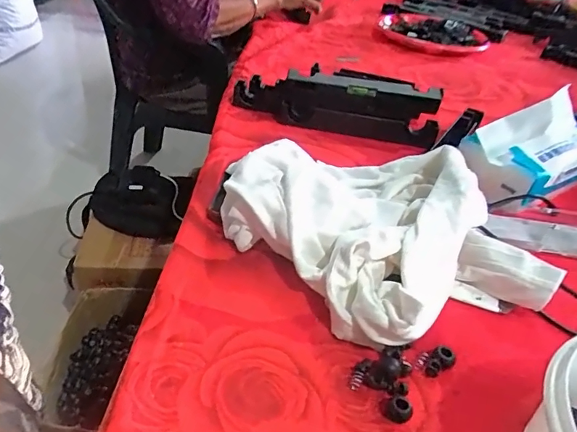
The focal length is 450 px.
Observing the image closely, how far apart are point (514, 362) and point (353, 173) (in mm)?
225

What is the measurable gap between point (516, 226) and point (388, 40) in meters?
0.546

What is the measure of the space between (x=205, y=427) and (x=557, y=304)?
11.04 inches

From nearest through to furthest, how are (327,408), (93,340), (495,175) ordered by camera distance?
(327,408) → (495,175) → (93,340)

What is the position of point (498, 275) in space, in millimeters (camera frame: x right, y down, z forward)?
(160, 45, 354)

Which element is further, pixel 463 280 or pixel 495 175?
pixel 495 175

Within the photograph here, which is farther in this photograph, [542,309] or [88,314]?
[88,314]

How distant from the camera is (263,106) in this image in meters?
0.607

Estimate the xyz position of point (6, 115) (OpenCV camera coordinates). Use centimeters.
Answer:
(-107.3, -38.2, 165.6)

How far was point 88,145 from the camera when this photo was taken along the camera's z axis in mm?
1719

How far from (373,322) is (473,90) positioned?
0.563 meters

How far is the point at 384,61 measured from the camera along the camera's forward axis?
785mm

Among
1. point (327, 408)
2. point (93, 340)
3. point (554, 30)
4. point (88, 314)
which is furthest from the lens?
point (554, 30)

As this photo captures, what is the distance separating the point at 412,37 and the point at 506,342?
0.687m

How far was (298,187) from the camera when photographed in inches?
14.96

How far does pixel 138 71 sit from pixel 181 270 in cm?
70.4

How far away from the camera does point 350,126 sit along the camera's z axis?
57.5cm

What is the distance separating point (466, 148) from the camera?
0.486 m

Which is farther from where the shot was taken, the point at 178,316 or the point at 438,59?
the point at 438,59

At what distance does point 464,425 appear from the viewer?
0.946 feet

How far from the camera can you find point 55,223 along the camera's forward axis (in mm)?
1003

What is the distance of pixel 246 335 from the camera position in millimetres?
313

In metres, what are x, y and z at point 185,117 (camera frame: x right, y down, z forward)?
(-0.225, -0.214, 0.969)
